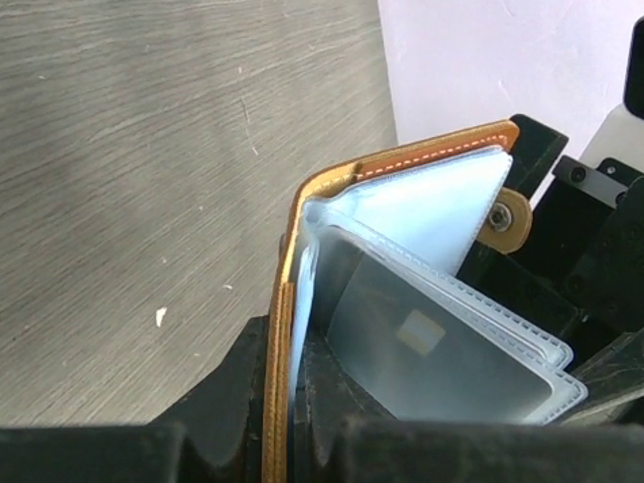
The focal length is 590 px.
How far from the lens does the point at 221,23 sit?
0.351m

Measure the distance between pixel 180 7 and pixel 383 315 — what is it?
249 mm

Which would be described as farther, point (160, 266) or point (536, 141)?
point (160, 266)

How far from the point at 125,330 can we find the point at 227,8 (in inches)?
8.30

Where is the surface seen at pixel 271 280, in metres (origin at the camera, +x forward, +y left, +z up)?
(0.394, 0.034, -0.026)

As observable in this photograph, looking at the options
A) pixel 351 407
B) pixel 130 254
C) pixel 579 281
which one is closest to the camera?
pixel 351 407

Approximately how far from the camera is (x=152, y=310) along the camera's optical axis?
27.5 cm

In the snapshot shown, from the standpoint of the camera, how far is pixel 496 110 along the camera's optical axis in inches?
27.82

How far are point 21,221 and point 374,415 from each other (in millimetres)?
173

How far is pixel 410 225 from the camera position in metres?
0.143

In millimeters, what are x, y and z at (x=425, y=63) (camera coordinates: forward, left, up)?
(709, -122, 212)

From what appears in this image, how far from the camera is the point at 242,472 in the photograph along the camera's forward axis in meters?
0.075

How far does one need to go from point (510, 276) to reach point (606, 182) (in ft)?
0.158

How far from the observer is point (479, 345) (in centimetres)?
12.3

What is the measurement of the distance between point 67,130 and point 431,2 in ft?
1.819

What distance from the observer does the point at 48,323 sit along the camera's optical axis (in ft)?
0.710

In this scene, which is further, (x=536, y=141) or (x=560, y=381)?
(x=536, y=141)

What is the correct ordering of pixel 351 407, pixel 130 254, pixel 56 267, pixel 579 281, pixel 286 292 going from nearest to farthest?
pixel 351 407
pixel 286 292
pixel 579 281
pixel 56 267
pixel 130 254

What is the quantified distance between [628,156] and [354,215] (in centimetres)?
14.4

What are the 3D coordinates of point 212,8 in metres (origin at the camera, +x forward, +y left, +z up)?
(0.343, 0.065, 0.136)

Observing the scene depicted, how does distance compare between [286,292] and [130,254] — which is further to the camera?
[130,254]

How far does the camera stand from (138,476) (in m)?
0.036

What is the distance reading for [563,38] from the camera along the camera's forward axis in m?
0.660
